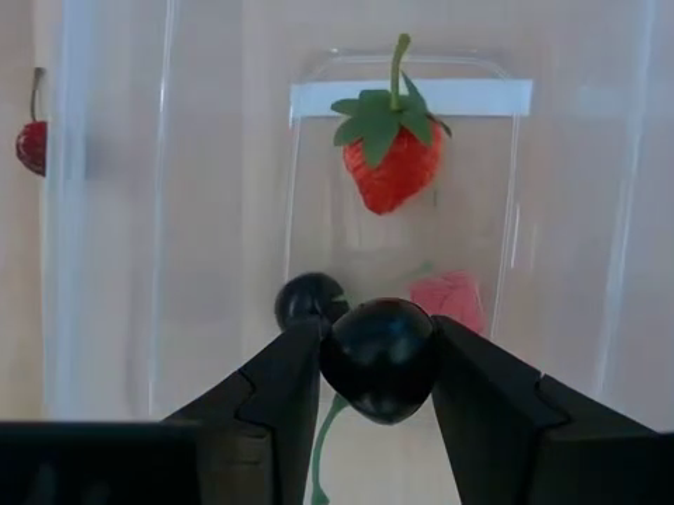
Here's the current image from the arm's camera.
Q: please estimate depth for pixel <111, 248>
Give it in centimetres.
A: 18.7 cm
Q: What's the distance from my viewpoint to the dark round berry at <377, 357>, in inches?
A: 3.4 in
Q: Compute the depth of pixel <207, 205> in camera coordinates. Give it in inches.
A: 7.0 in
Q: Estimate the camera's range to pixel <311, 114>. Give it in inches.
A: 6.6 in
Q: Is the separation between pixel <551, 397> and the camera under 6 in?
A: yes
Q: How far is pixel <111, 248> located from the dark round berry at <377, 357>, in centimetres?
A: 14.4 cm
